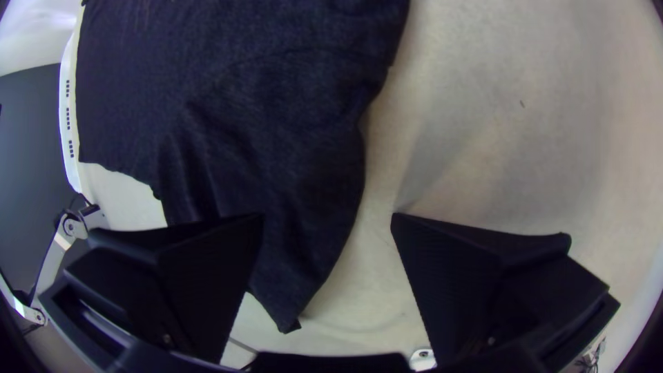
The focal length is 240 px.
I wonder if pixel (459, 16) is further away from the camera than pixel (205, 34). Return a boolean.
false
Need to know the nearer one: pixel (443, 288) or pixel (224, 176).
pixel (443, 288)
Find the depth of pixel (501, 20). Measure in millimetres. Digits only.
74
the depth at pixel (402, 115), in millimetres? Digits only.
102
How far are pixel (187, 91) and pixel (402, 115) from each other, in millimetres? Digits only.
138
Looking at this photo, what's the depth of pixel (187, 91), in millimetres? Digits only.
137
